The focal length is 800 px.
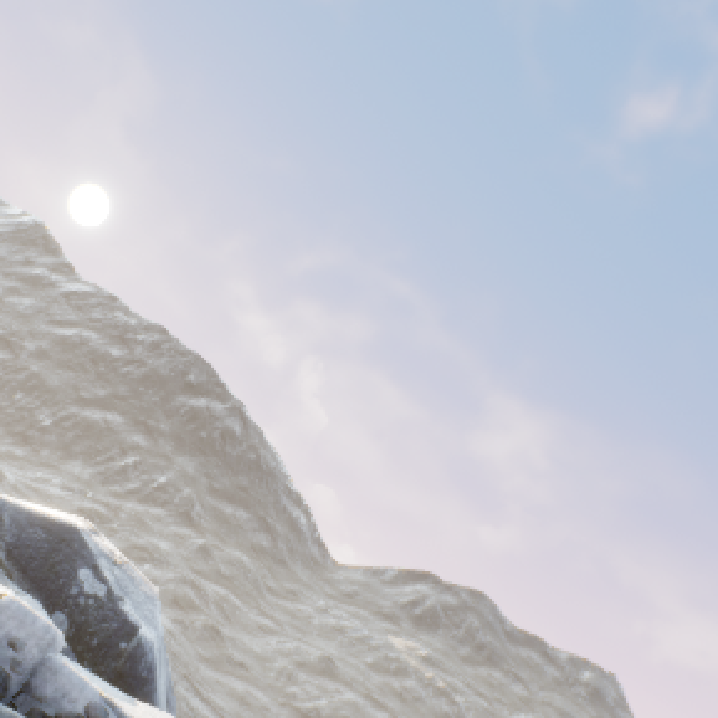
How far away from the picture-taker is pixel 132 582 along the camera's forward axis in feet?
59.2

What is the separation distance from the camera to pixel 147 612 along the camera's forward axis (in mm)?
17469

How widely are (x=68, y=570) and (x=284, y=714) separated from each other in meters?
37.8

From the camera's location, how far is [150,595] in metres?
18.5

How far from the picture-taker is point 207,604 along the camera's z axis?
193 ft

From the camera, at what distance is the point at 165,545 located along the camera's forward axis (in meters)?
67.3

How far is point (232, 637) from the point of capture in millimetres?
55895

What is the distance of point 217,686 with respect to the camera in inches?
1771

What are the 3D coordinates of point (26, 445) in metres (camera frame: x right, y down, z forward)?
(-32.77, 8.65, 72.70)

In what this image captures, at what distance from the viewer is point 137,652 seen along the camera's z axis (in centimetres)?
1583

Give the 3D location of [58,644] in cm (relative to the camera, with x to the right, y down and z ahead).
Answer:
(-313, 299, 764)

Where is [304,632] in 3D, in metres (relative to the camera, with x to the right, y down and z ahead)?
(-5.48, 25.68, 72.85)

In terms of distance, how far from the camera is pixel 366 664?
7210cm
